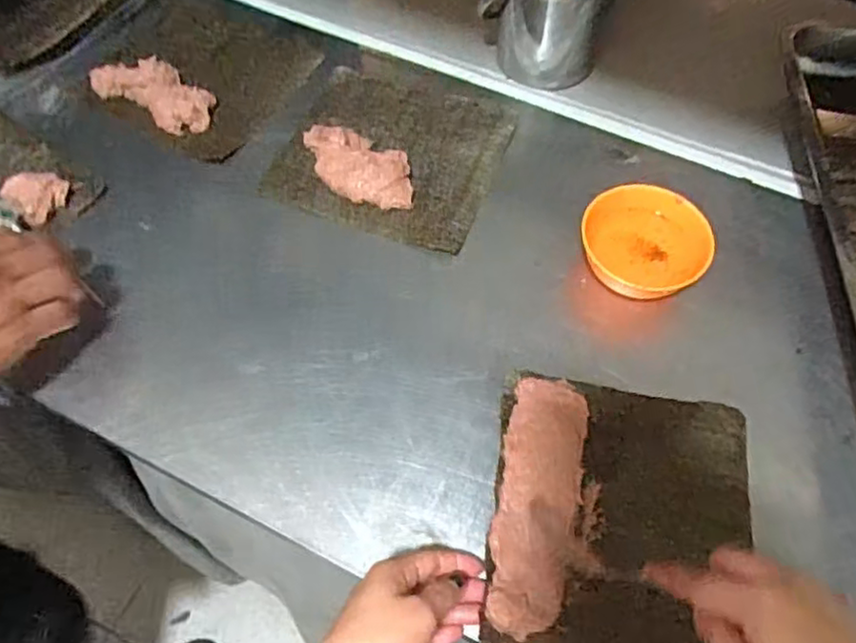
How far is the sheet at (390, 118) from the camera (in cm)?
63.9
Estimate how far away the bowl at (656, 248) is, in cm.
56.8
